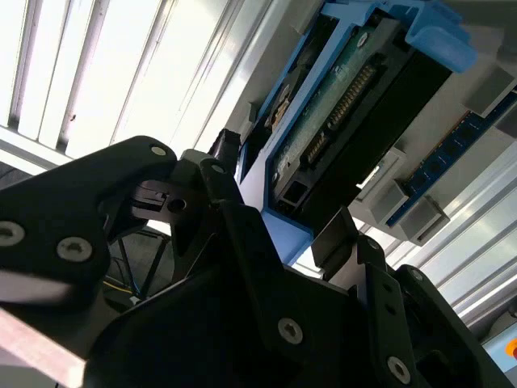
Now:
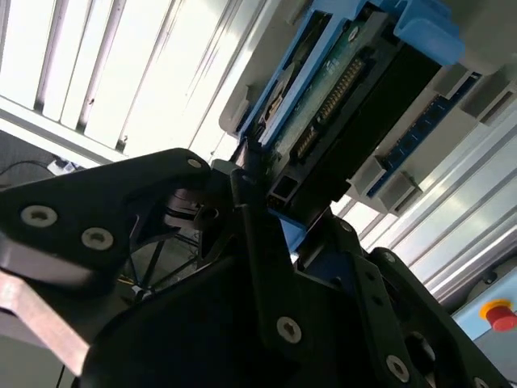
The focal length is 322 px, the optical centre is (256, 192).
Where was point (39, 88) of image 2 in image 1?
[13, 103]
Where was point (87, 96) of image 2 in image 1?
[68, 112]
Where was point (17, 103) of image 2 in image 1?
out of view
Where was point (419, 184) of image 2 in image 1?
[444, 209]
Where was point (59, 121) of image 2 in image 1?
[37, 140]
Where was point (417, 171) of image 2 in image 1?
[441, 194]
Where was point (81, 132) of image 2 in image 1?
[62, 152]
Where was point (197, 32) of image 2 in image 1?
[192, 40]
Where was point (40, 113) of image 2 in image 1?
[16, 131]
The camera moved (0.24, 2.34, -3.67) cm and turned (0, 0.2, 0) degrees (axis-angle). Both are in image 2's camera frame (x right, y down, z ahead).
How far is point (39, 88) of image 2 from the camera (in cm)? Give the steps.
Same point in image 1: (13, 103)
Lens distortion: small
Without the rotation = (13, 103) rotated by (0, -0.2, 0) degrees = (11, 103)
Parallax in x = 11 - 39 = -28 px
Pixels from centre = 11 - 256 = -245 px
Depth = (focal length * move right - pixels from centre * move ahead) / parallax = (322 * 0.24 - (-245) * (-3.67)) / (-28) = (77.28 - 899.15) / (-28) = -821.87 / (-28) = 29.4 cm
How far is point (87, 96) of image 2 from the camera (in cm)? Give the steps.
Same point in image 1: (68, 112)
Lens distortion: small
Without the rotation = (68, 112) rotated by (0, -0.2, 0) degrees = (66, 112)
Parallax in x = 66 - 87 = -21 px
Pixels from centre = 66 - 256 = -190 px
Depth = (focal length * move right - pixels from centre * move ahead) / parallax = (322 * 0.24 - (-190) * (-3.67)) / (-21) = (77.28 - 697.3) / (-21) = -620.02 / (-21) = 29.5 cm
